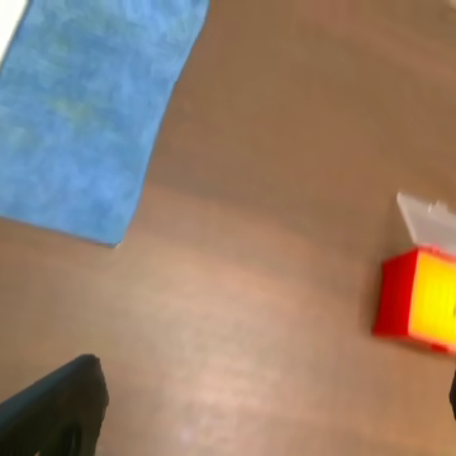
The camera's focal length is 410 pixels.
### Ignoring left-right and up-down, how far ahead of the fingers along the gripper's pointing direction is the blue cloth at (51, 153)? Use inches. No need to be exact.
10 inches

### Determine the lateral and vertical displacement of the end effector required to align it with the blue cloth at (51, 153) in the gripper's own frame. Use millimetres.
209 millimetres left and 27 millimetres down

